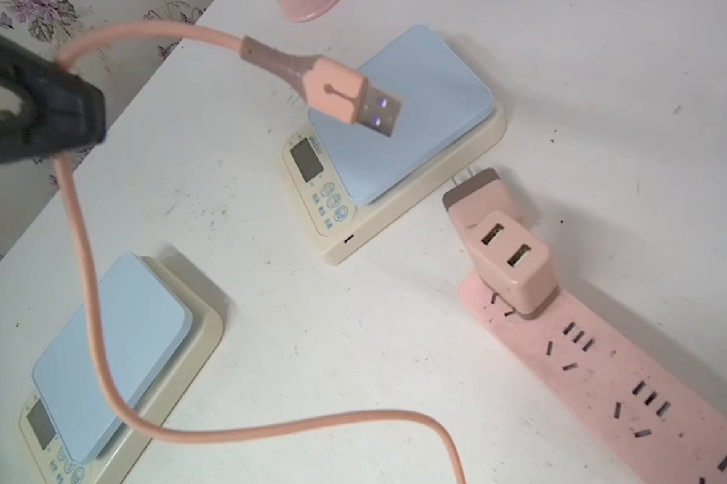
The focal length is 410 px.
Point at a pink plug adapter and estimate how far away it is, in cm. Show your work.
Pixel: (513, 256)
Edge pixels: (474, 266), (527, 230)
Apparent size = √((527 − 474)² + (266 − 230)²) = 64 px
Real size ≈ 3.0 cm
Distance = focal length × real size / apparent size = 410 × 3.0 / 64 = 19.2 cm
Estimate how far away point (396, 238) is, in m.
0.317
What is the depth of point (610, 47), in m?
0.319
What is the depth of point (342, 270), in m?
0.323
